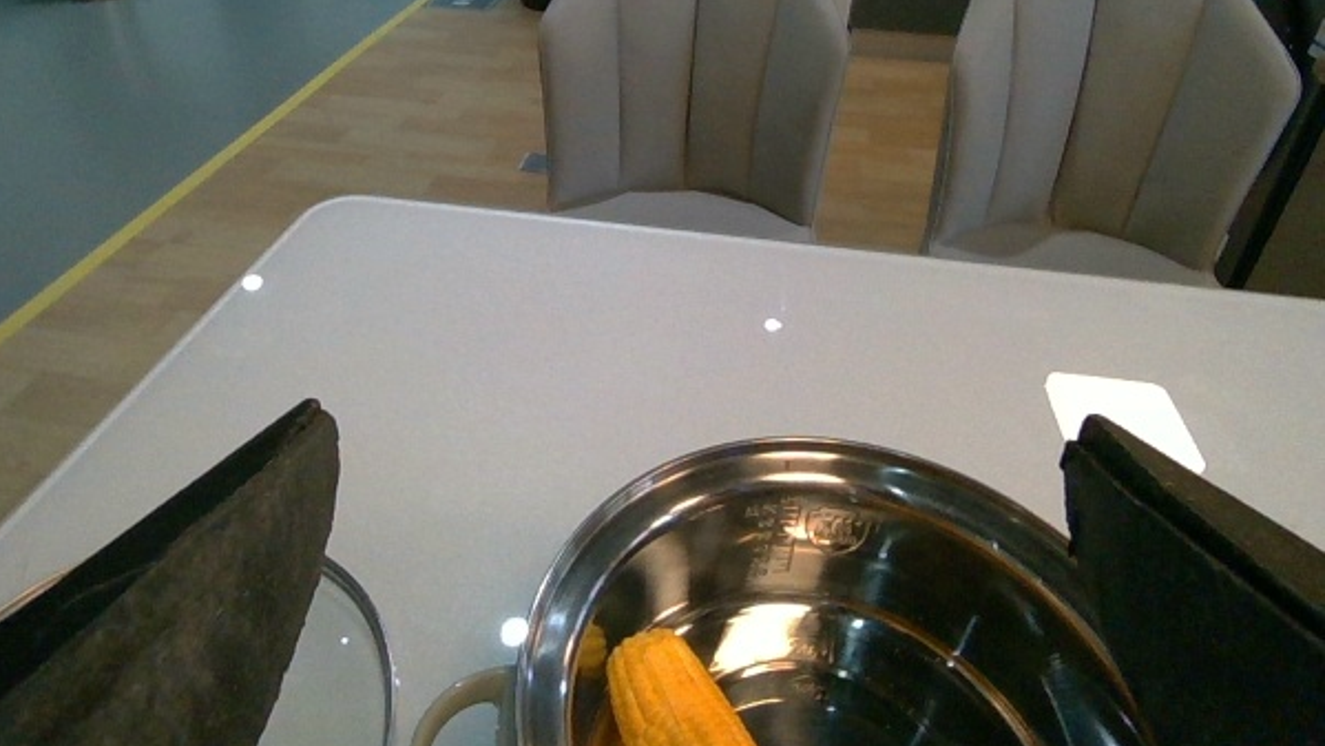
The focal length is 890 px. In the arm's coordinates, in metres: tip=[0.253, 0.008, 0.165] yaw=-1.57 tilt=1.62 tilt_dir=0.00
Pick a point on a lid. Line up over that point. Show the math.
Lid: pixel (363, 682)
Spot straight below the gripper: below the image
Offset right in the image ≈ -0.125 m
Offset up in the image ≈ 0.216 m
Image right, in the arm's axes = (cos(yaw), sin(yaw)) = (cos(-1.57), sin(-1.57)) = (0.001, -1.000)
Image up, in the arm's axes = (-sin(yaw), cos(yaw)) = (1.000, 0.001)
Move = offset right × image right + offset up × image up = -0.125 × (0.001, -1.000) + 0.216 × (1.000, 0.001) = (0.216, 0.125) m
New position = tip + move = (0.253, 0.008) + (0.216, 0.125) = (0.469, 0.133) m
Distance to move = √(0.216² + 0.125²) = 0.250 m
Lined up to begin with (within 0.02 m)? 0.250 ≥ 0.02, so no
